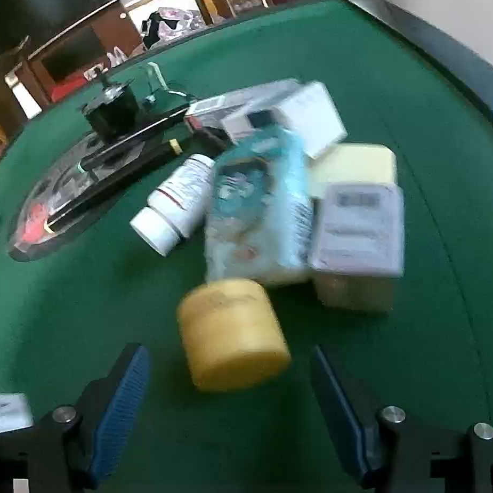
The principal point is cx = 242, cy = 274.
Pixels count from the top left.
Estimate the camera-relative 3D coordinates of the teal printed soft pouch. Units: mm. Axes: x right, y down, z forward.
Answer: (12, -27, 141)
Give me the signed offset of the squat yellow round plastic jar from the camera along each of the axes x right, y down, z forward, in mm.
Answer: (2, 26, 113)
